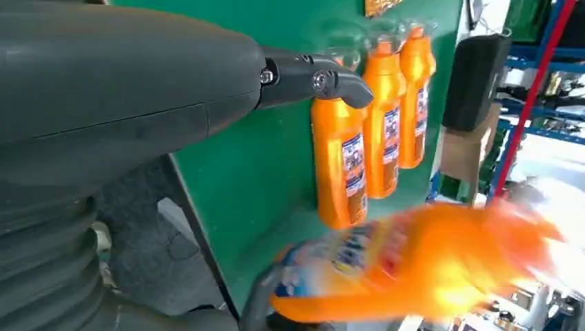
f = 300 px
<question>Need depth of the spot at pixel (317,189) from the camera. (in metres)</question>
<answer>About 0.428 metres.</answer>
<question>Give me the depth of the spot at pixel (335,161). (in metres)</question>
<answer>The spot at pixel (335,161) sits about 0.377 metres away.</answer>
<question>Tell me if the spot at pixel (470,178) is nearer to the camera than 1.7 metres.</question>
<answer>Yes</answer>
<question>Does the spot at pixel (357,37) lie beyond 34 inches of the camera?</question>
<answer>No</answer>
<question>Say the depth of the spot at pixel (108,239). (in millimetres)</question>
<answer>It's about 906 millimetres away.</answer>
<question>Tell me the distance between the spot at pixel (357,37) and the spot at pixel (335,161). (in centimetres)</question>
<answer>I'd say 17.1 centimetres.</answer>
